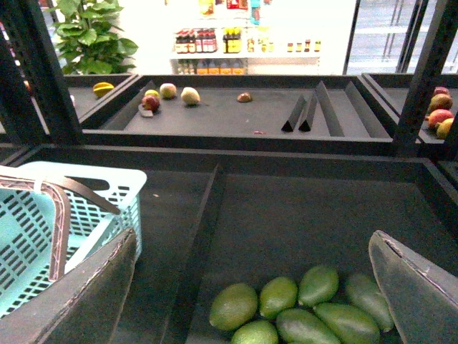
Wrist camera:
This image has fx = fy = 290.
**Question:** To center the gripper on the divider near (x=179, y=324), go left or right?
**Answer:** left

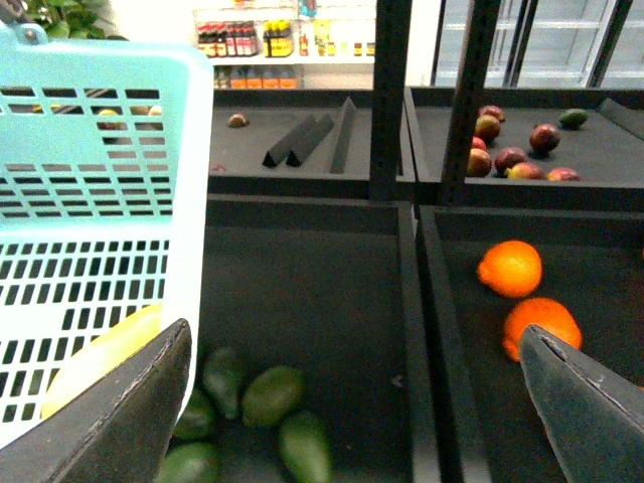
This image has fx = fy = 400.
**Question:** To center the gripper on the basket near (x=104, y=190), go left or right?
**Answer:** left

